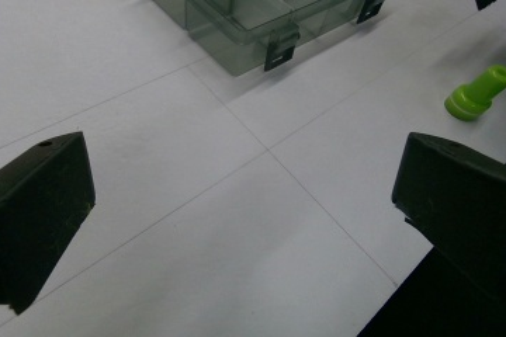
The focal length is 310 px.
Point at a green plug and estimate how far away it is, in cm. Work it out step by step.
Location: (468, 101)
Edge pixels: (471, 82), (491, 102)
Size in pixels = sqrt((491 - 471)^2 + (102 - 82)^2) = 28 px
Physical size ≈ 2.0 cm
Depth = focal length * physical size / size in pixels = 310 * 2.0 / 28 = 22.1 cm
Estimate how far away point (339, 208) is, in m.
0.187
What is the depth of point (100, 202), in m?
0.170
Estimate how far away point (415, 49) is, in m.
0.277
